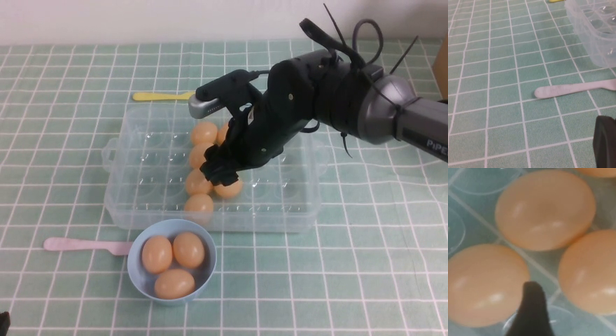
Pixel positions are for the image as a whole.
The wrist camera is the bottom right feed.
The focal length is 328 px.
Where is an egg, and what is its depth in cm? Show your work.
Position in the image: (607, 272)
Edge pixels: (606, 230), (606, 315)
Size in pixels = 315 − 230 = 85 px
Actual size ≈ 4.3 cm
Distance from the camera = focal length × actual size ÷ size in pixels = 328 × 4.3 ÷ 85 = 16.6 cm
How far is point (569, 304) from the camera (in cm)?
19.9
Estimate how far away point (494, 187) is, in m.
0.210
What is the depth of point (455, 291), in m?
0.169
